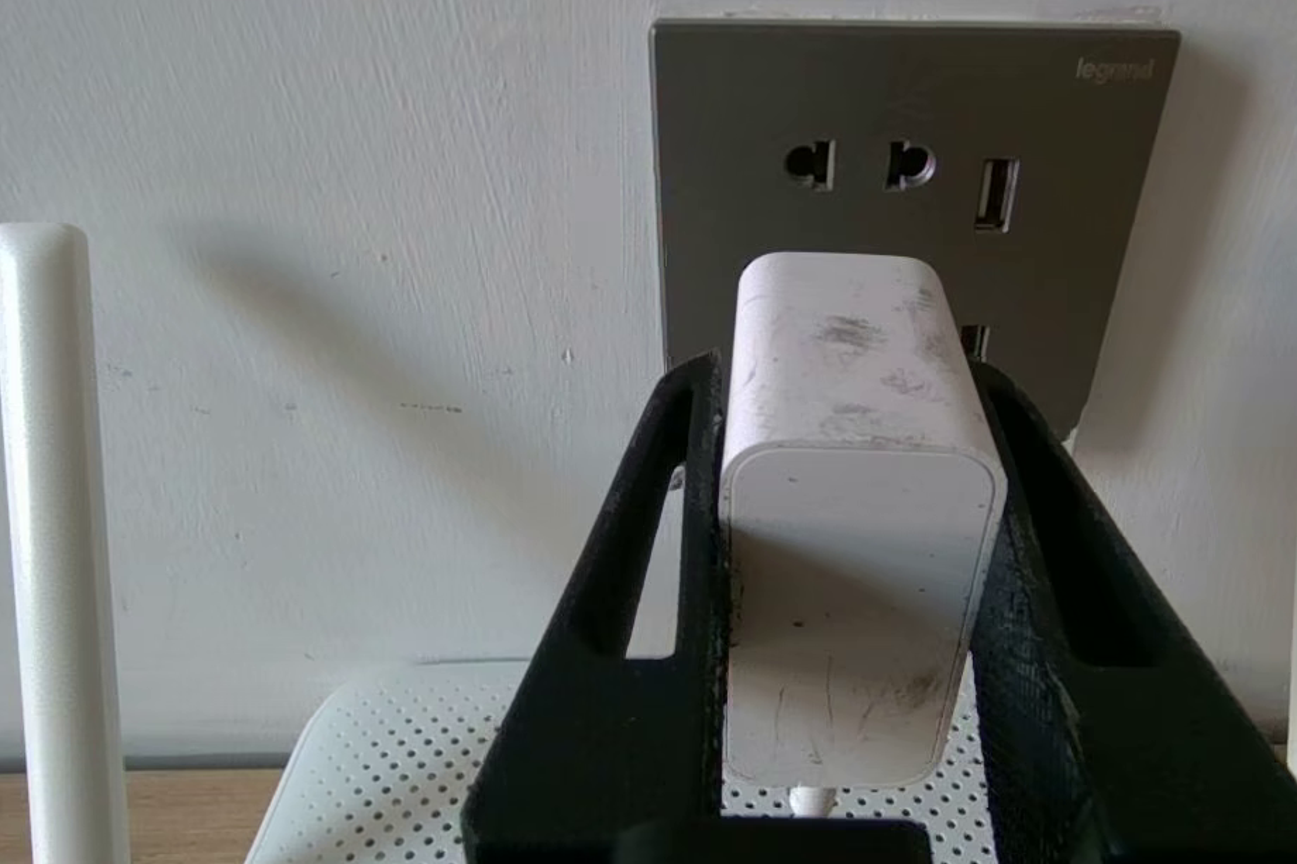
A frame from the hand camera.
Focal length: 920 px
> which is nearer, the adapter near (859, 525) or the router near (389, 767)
adapter
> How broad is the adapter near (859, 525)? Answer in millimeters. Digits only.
29
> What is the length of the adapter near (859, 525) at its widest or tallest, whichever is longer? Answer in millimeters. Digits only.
70
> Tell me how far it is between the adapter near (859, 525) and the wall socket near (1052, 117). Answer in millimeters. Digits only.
98
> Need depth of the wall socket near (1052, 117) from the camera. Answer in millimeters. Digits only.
159
